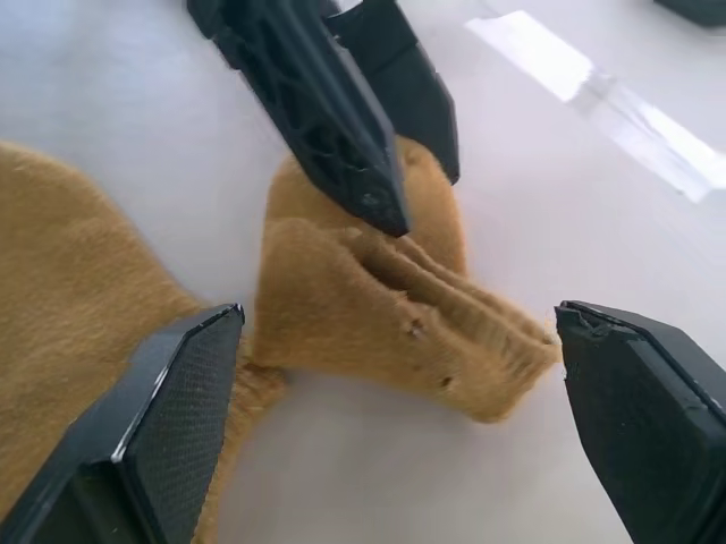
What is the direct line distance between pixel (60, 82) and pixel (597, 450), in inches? 9.1 inches.
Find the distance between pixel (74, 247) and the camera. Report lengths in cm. 14.3 centimetres.
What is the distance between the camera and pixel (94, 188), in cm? 15.9 centimetres.
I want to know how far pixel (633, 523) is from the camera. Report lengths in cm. 7.0 centimetres.
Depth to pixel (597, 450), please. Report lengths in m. 0.082 metres.
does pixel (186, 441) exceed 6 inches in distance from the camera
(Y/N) N.
